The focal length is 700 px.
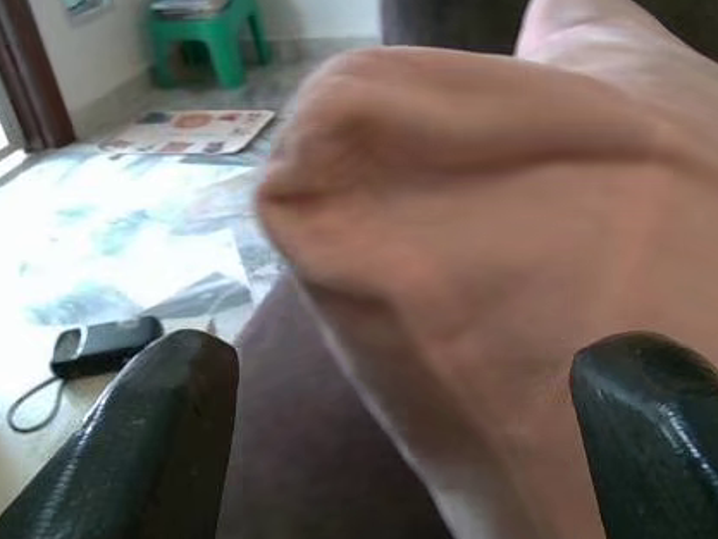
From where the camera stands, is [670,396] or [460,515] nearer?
[670,396]

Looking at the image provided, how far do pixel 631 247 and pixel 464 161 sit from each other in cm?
5.4

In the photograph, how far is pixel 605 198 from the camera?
0.676 ft

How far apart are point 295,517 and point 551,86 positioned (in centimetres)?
21.2

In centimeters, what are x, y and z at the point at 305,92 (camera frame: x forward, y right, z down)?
(21.6, -1.6, -5.3)

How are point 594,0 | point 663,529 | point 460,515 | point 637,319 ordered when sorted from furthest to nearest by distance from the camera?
point 594,0 > point 460,515 > point 637,319 > point 663,529

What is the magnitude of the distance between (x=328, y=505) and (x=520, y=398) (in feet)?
0.51

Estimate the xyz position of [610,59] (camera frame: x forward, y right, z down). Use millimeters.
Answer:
(307, 108, -90)

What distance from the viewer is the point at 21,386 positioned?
32.77 inches

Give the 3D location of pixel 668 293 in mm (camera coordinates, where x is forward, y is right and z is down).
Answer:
(200, 89, 7)

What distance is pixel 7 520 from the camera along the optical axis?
61 mm

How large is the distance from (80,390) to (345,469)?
0.58m

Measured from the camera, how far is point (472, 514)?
216 millimetres

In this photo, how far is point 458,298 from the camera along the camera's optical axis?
19.5cm

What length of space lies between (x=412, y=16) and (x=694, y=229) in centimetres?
50.3

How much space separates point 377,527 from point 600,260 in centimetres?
17.1

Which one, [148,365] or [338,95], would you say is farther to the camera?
[338,95]

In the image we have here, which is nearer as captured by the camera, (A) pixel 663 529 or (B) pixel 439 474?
(A) pixel 663 529

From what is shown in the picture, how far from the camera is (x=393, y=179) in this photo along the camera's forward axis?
0.20m

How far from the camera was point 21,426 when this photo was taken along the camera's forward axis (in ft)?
2.57

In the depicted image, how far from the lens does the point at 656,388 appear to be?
0.08 m

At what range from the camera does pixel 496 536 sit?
0.21 metres

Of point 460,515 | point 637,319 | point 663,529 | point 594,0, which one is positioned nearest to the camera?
point 663,529
